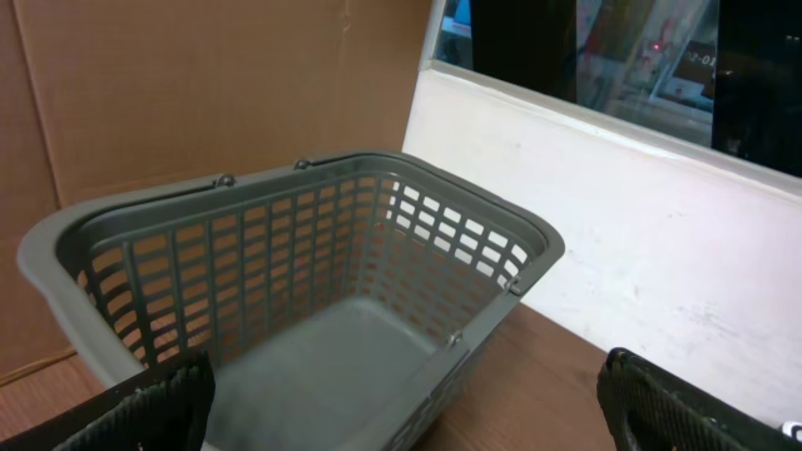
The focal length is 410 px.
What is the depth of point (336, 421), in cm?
48.7
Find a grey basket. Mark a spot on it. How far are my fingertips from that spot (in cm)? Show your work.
Where the fingertips would meet: pixel (400, 370), depth ≈ 9.5 cm
Grey basket: pixel (341, 268), depth ≈ 61.8 cm
Forward = object depth - fingertip depth = 61.8 - 9.5 = 52.3 cm
Right of the fingertips ≈ -9.4 cm
Down from the fingertips ≈ 3.1 cm
Total distance = √(forward² + right² + down²) = √(52.3² + (-9.4)² + 3.1²) = 53.2 cm
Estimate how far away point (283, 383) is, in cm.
51.2
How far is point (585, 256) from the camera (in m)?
0.714
